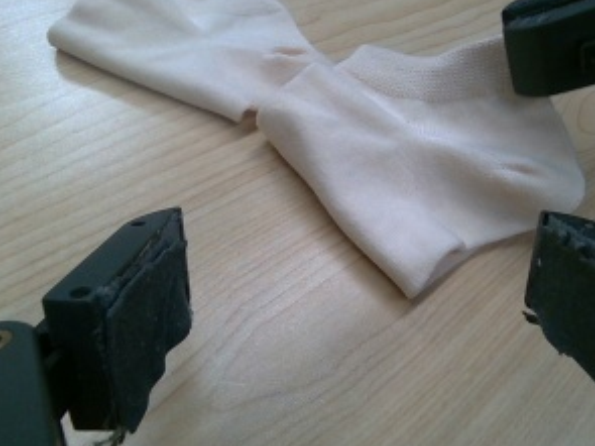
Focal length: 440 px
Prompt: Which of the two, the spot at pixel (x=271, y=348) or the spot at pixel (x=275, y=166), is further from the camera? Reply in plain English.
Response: The spot at pixel (x=275, y=166), it's more distant.

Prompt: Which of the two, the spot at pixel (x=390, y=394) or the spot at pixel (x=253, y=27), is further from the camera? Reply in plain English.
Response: The spot at pixel (x=253, y=27), it's more distant.

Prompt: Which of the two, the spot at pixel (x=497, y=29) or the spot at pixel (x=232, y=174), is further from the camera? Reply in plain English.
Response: The spot at pixel (x=497, y=29), it's more distant.

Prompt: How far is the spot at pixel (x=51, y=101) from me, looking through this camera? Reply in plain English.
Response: It's roughly 164 millimeters from the lens.

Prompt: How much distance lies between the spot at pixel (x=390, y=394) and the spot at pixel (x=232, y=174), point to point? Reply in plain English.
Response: Best guess: 88 millimeters.

